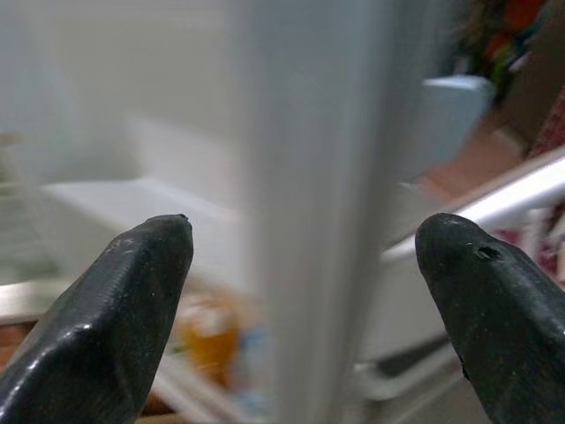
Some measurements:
Of the spot at (185,219) and the spot at (495,398), the one farther from the camera is the spot at (185,219).
The range from the camera to the spot at (104,270) is sixty-seven millimetres.
The Euclidean distance from the spot at (455,282) to the spot at (185,219) measures seventy-one millimetres.
The segment joining the spot at (495,398) and the spot at (449,263) has a length of twenty-nine millimetres.
The distance between the lens and the spot at (449,263) is eighty-five millimetres.
The picture puts the spot at (478,299) at a depth of seventy-four millimetres.
The depth of the spot at (455,282) is eighty-three millimetres.
The distance between the camera and the spot at (461,347) comes out to eighty-three millimetres.
